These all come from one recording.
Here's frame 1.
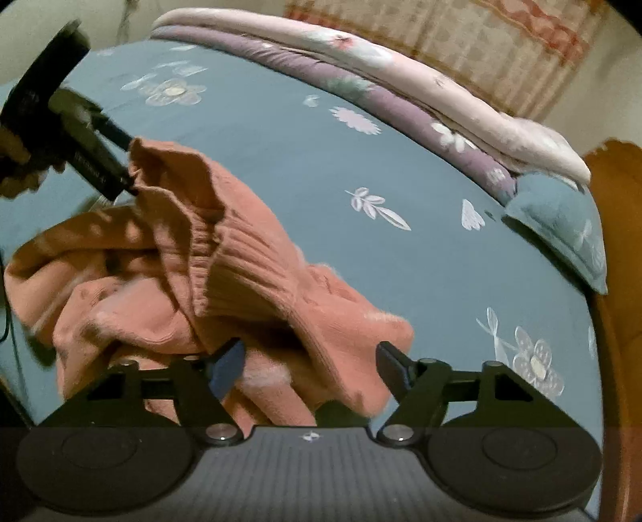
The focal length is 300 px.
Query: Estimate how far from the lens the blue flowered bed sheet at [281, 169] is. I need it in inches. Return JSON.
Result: {"answer_in": 18.5}
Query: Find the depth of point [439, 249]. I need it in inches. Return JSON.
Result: {"answer_in": 18.8}
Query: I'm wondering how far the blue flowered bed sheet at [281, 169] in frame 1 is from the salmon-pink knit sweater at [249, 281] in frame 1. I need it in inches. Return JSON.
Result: {"answer_in": 15.2}
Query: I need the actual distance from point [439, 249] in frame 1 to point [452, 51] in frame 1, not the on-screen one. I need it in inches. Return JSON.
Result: {"answer_in": 83.8}
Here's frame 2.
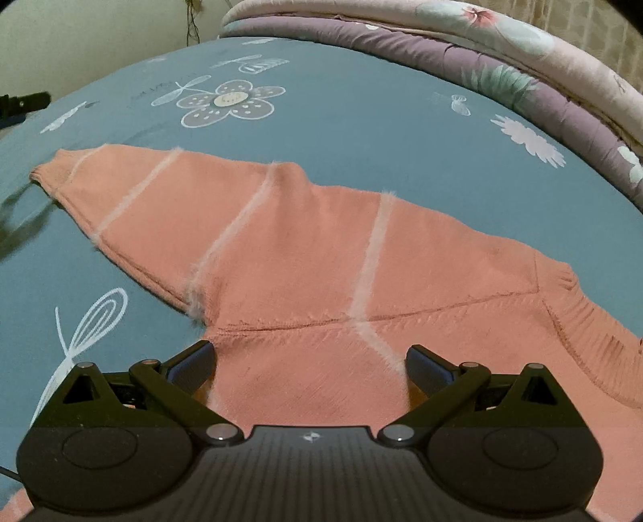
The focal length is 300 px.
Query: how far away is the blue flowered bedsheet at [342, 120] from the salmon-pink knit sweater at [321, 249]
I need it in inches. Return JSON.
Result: {"answer_in": 8.5}
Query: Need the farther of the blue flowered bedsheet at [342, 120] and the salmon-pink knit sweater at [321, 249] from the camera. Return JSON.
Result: {"answer": "blue flowered bedsheet"}
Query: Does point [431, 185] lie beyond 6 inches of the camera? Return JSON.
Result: {"answer": true}
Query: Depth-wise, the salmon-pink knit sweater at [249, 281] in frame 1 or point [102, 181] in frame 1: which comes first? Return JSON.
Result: {"answer": "salmon-pink knit sweater at [249, 281] in frame 1"}
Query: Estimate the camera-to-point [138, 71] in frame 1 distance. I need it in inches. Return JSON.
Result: {"answer_in": 23.5}
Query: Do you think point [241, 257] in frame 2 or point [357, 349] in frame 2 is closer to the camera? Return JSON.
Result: {"answer": "point [357, 349] in frame 2"}
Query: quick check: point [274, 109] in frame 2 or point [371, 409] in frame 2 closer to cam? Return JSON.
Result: {"answer": "point [371, 409] in frame 2"}
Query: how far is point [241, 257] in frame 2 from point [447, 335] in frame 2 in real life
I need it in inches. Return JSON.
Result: {"answer_in": 5.3}
